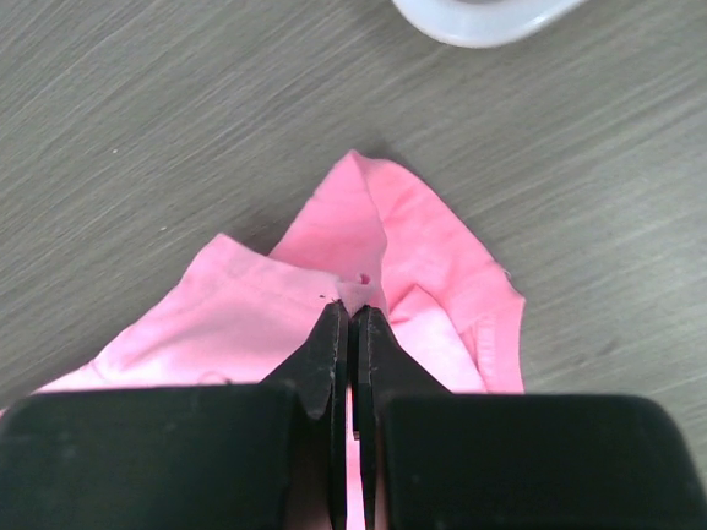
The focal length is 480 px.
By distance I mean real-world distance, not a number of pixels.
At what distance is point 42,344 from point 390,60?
33.6cm

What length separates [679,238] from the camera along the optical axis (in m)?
0.244

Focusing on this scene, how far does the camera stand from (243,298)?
271 mm

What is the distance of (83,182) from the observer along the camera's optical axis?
34.5 centimetres

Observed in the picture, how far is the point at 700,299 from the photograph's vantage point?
245 millimetres

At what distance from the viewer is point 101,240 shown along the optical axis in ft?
1.140

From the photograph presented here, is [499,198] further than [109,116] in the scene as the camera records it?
No

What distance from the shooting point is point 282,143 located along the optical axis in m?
0.299

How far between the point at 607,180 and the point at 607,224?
23 millimetres

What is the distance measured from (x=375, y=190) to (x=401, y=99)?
0.054 meters

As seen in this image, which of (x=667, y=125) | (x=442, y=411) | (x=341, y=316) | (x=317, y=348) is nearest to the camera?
(x=442, y=411)

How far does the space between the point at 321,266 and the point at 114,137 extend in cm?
17.9

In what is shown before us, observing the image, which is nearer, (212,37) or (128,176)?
(212,37)

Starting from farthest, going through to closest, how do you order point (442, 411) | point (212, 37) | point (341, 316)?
point (212, 37), point (341, 316), point (442, 411)

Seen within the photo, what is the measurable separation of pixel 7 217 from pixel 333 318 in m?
0.357

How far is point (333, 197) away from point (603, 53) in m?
0.163

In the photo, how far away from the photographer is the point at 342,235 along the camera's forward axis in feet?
0.919

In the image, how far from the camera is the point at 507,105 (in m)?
0.259

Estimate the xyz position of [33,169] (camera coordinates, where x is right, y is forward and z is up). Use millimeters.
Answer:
(-236, 356, 71)

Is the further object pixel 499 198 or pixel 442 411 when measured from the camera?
pixel 499 198

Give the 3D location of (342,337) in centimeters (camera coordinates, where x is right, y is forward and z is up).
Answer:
(-0.3, 11.4, -1.7)

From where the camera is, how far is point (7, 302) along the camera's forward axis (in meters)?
0.381

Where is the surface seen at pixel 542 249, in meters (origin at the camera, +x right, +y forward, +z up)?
(0.105, 0.264, 0.009)
